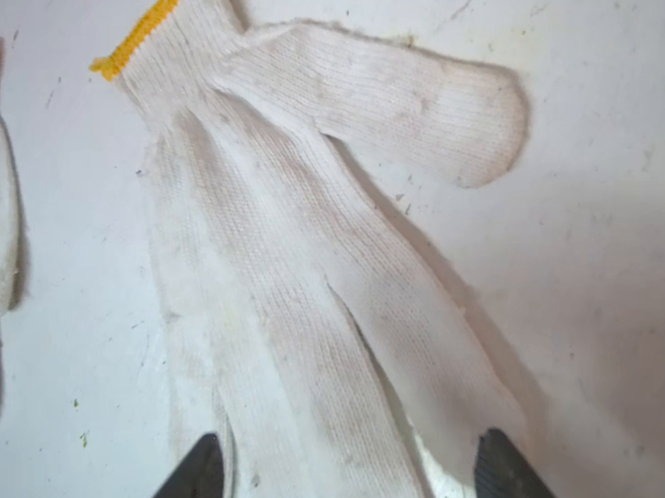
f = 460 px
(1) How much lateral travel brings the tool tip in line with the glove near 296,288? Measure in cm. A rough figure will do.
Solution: left 2
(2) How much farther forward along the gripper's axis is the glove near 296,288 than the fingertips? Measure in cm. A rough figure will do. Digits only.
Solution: 7
